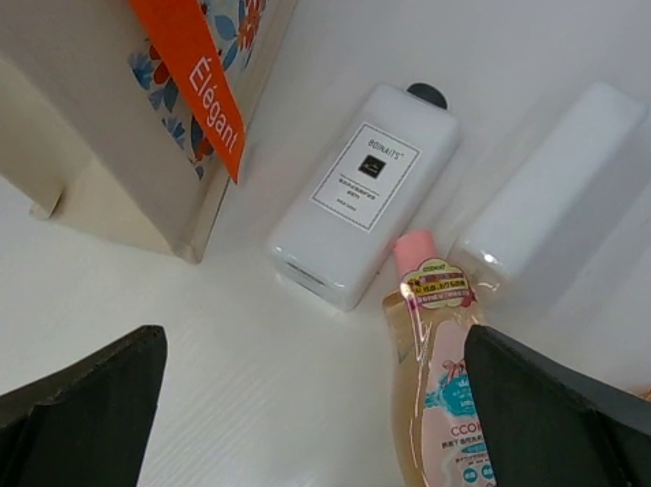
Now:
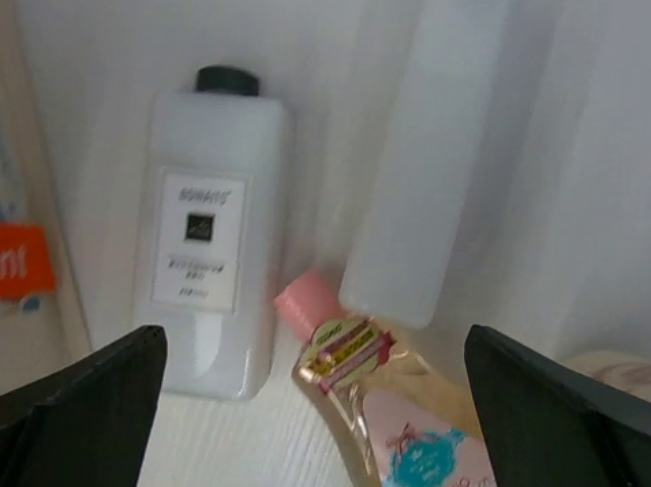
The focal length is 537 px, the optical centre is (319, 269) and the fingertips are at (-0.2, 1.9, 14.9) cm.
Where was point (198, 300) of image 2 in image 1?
[347, 211]
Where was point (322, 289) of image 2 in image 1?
[433, 250]
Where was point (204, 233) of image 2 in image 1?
[373, 171]
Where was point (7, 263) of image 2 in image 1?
[225, 129]
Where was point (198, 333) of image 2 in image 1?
[336, 232]
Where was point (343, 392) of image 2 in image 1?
[426, 313]
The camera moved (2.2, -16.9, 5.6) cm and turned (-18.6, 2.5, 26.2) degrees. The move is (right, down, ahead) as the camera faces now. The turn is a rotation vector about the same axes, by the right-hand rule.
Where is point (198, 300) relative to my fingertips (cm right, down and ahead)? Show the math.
Same point in image 1: (347, 211)
Lens distortion: small
Without the rotation = (347, 211) rotated by (18.6, -2.5, -26.2) degrees = (252, 26)
Parallax in y = 26 − 300 = -274 px
Pixels from centre = 26 − 269 = -243 px
Depth = (focal length × move down − pixels from centre × move ahead) / parallax = (537 × (-16.9) − (-243) × 5.6) / (-274) = (-9075.3 − (-1360.8)) / (-274) = -7714.5 / (-274) = 28.2 cm
Right of the camera = (x − centre x) × depth / focal length = (198 − 319) × 28.2 / 537 = -6.4 cm
Down from the camera = (y − centre y) × depth / focal length = (300 − 269) × 28.2 / 537 = 1.6 cm
From the fingertips = (right, down, depth) − fingertips = (-6.4, 1.6, 28.2) − (-0.2, 1.9, 14.9) = (-6.2, -0.3, 13.3) cm
Between the fingers? no
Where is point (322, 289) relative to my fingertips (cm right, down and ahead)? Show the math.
Same point in image 1: (433, 250)
Lens distortion: small
Without the rotation = (433, 250) rotated by (18.6, -2.5, -26.2) degrees = (355, 26)
Parallax in y = 26 − 289 = -263 px
Pixels from centre = 26 − 269 = -243 px
Depth = (focal length × move down − pixels from centre × move ahead) / parallax = (537 × (-16.9) − (-243) × 5.6) / (-263) = (-9075.3 − (-1360.8)) / (-263) = -7714.5 / (-263) = 29.3 cm
Right of the camera = (x − centre x) × depth / focal length = (322 − 319) × 29.3 / 537 = 0.2 cm
Down from the camera = (y − centre y) × depth / focal length = (289 − 269) × 29.3 / 537 = 1.1 cm
From the fingertips = (right, down, depth) − fingertips = (0.2, 1.1, 29.3) − (-0.2, 1.9, 14.9) = (0.4, -0.8, 14.4) cm
Between the fingers? no
